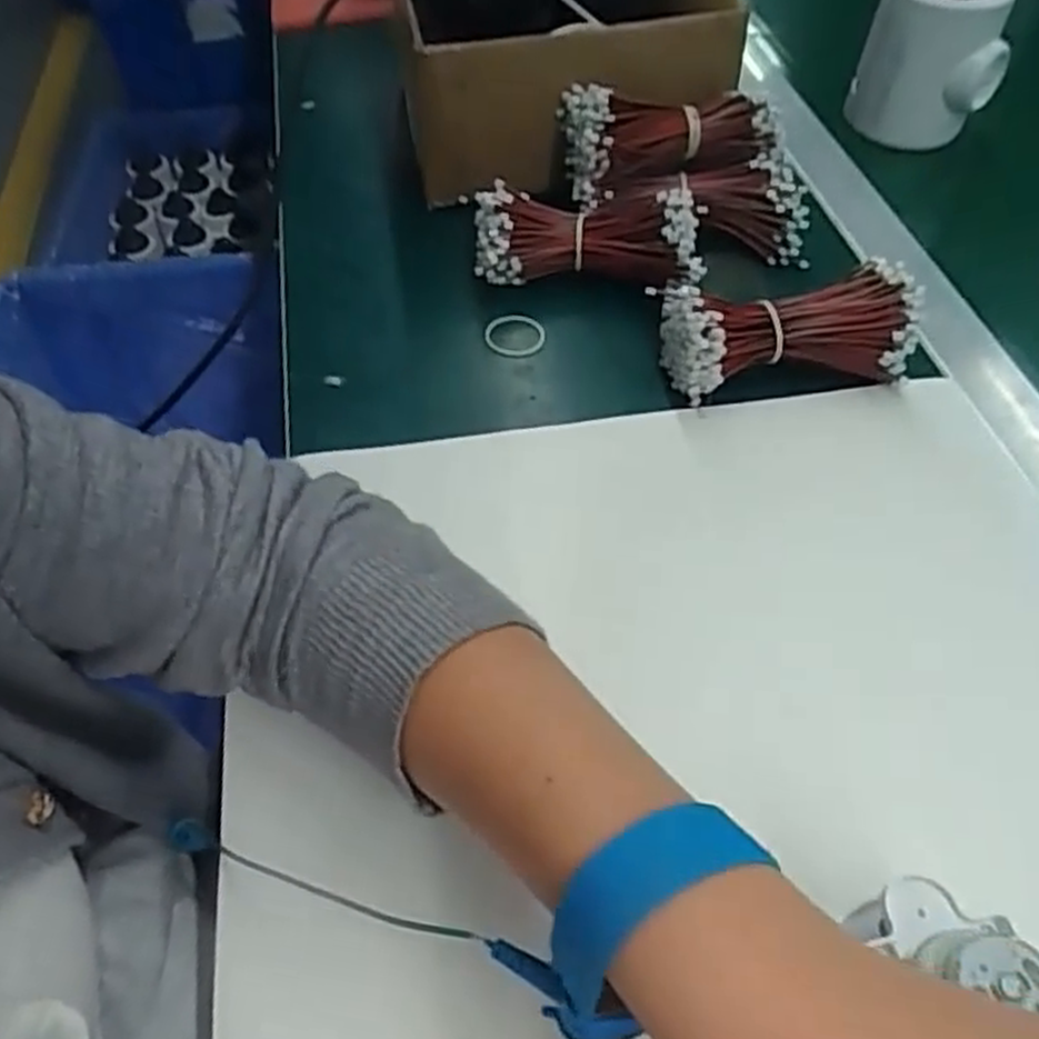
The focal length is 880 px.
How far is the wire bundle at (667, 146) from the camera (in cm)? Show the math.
Edges: (562, 155), (767, 103)
Actual size ≈ 12.7 cm
Size in pixels = √((767 - 562)² + (155 - 103)²) = 211 px
Distance = focal length · actual size / size in pixels = 880 · 12.7 / 211 = 53.0 cm
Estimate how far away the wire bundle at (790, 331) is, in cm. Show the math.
Edges: (660, 348), (918, 318)
Actual size ≈ 13.7 cm
Size in pixels = √((918 - 660)² + (348 - 318)²) = 260 px
Distance = focal length · actual size / size in pixels = 880 · 13.7 / 260 = 46.4 cm
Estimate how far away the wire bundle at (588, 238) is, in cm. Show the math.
Edges: (474, 235), (697, 235)
Actual size ≈ 13.2 cm
Size in pixels = 697 - 474 = 223 px
Distance = focal length · actual size / size in pixels = 880 · 13.2 / 223 = 52.1 cm
